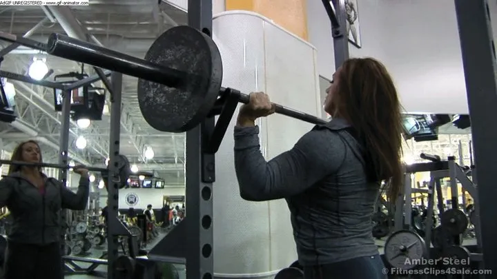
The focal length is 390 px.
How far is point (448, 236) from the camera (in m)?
3.90
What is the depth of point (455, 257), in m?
3.40
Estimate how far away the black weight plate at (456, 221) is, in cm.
381.8
